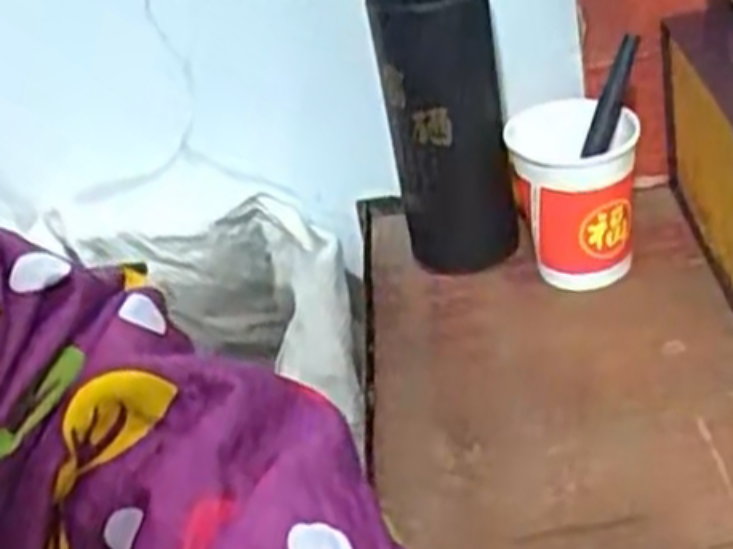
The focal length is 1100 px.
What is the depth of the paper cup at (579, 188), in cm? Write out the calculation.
Endpoints: (571, 98), (571, 291)
Physical size: about 10.5 cm
Size in pixels = 291 - 98 = 193 px
Distance from the camera = focal length * physical size / size in pixels = 1100 * 10.5 / 193 = 59.8 cm
